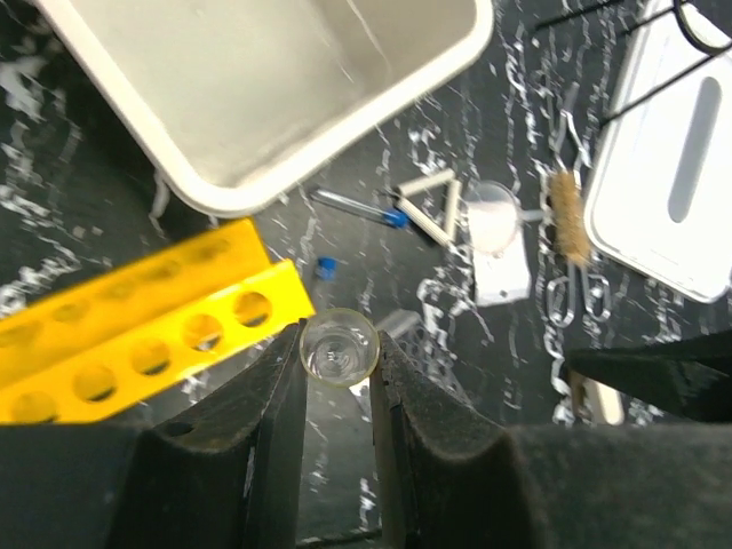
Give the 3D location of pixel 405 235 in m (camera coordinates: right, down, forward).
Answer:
(0.034, -0.034, 0.435)

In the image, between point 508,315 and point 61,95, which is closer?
point 61,95

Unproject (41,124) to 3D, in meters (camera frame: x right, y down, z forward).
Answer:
(-0.224, -0.104, 0.330)

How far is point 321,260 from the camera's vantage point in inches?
15.73

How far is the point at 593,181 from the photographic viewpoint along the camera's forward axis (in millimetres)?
503

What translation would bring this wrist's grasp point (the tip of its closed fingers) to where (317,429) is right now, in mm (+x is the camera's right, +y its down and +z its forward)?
(-32, 109, 258)

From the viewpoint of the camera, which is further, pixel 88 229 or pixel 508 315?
pixel 508 315

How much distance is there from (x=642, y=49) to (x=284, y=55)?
0.379 meters

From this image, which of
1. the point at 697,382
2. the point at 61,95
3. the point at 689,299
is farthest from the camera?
the point at 689,299

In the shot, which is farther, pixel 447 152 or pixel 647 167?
pixel 647 167

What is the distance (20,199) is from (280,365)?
0.315 metres

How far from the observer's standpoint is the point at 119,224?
1.146ft

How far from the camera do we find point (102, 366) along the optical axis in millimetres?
265

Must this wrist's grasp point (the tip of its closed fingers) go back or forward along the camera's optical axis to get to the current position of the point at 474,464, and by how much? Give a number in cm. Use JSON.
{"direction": "back", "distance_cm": 10.5}

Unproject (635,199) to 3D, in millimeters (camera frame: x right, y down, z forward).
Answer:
(275, -76, 514)

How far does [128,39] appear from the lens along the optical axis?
0.348 metres

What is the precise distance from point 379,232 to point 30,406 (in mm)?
278

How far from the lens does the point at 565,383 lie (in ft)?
1.647

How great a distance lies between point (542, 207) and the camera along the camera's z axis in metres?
0.490

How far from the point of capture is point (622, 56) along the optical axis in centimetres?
52.7

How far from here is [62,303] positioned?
0.318m

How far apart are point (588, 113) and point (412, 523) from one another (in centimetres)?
53.1

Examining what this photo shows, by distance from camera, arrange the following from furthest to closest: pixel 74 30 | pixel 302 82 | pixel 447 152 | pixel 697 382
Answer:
pixel 447 152
pixel 302 82
pixel 697 382
pixel 74 30

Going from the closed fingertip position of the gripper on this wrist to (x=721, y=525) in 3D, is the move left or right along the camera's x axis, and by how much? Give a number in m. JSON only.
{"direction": "right", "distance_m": 0.030}

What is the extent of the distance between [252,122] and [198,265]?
120 mm

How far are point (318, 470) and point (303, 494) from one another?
0.022m

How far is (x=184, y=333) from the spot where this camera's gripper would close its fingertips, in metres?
0.166
